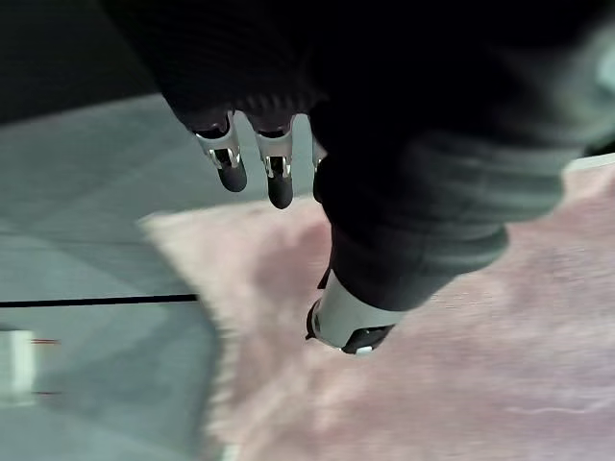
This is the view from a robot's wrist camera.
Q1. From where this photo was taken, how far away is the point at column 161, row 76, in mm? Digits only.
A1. 77

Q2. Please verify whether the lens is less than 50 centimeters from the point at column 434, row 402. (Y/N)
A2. Y

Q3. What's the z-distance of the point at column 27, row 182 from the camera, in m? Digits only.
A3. 0.357

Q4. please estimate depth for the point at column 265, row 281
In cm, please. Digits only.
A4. 28.4

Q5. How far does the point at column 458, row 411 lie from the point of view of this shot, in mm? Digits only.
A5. 239

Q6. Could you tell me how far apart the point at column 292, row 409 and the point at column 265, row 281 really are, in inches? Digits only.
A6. 4.7

